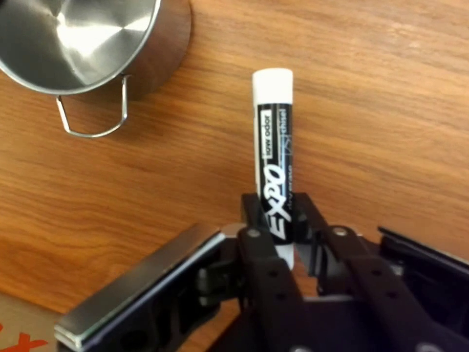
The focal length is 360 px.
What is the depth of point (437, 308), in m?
0.108
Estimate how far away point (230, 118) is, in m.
0.228
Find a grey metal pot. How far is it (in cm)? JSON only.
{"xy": [75, 44], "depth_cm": 23.4}
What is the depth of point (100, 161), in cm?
24.6
